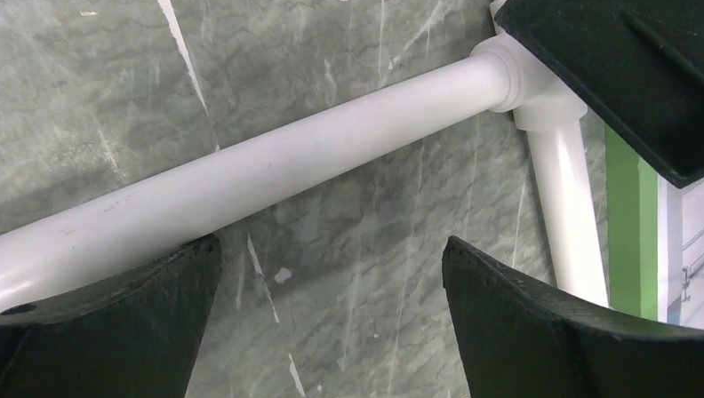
### Quick sanity check: pixel x=291, y=11 more than 4.1 inches out from the camera? Return a boolean.
True

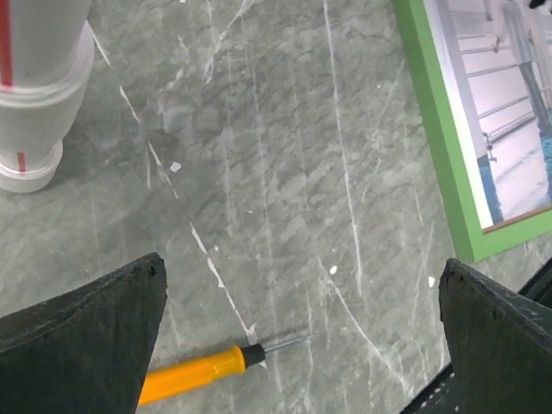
### Quick sanity check: pixel x=117, y=410 more than 8 inches out from the camera? Return a boolean.
False

